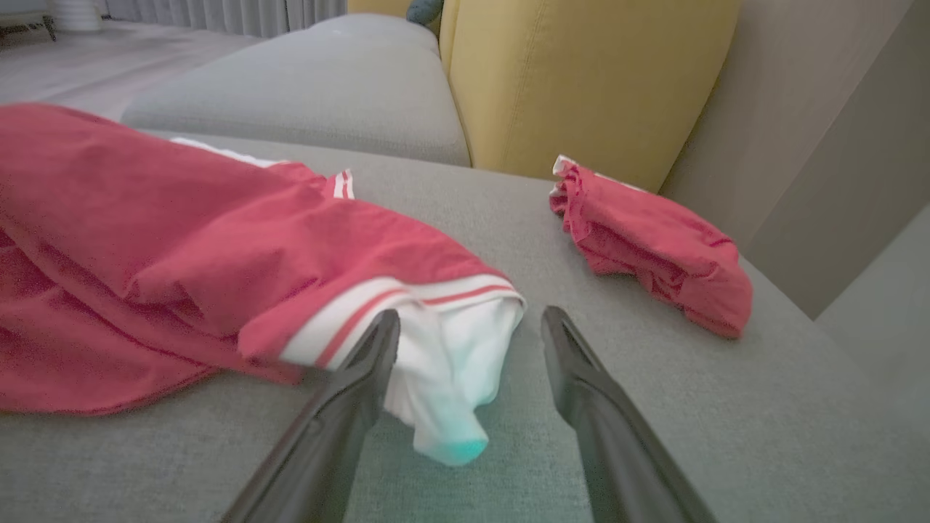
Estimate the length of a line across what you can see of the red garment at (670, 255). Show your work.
Real size ~ 18.8 cm
Endpoints: (550, 195), (751, 295)
Apparent size = sqrt((751 - 550)**2 + (295 - 195)**2) = 225 px
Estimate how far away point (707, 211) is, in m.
0.54
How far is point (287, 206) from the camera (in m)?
0.18
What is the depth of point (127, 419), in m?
0.14
